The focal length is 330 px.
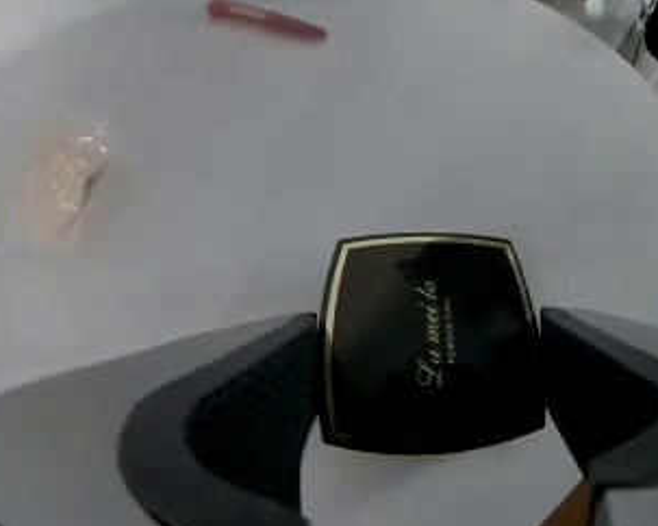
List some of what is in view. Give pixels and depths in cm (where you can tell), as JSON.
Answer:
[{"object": "red lipstick tube", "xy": [263, 18], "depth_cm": 19.8}, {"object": "pale crumpled puff", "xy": [61, 179]}, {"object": "black square compact", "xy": [426, 337], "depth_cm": 10.4}]

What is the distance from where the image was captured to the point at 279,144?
161mm

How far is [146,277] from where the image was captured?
0.484 ft

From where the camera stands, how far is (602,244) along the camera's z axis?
0.116 m

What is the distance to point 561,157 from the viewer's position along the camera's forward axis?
13.3 cm

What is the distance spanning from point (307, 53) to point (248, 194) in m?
0.107

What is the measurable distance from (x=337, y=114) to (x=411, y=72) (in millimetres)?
55

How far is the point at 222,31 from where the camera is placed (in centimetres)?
20.9

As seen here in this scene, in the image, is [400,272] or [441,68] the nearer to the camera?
[400,272]

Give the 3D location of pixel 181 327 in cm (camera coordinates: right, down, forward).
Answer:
(-5.8, 2.7, 13.8)

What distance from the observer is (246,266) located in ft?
0.465

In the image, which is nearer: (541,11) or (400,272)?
(400,272)

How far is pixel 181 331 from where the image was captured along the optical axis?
13.7cm

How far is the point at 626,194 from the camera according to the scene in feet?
0.392

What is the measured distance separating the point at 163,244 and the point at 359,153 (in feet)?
0.325

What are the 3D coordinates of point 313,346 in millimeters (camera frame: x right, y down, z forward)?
(-5, 28, 118)

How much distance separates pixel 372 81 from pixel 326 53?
0.138 ft

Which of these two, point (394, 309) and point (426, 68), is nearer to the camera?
point (394, 309)
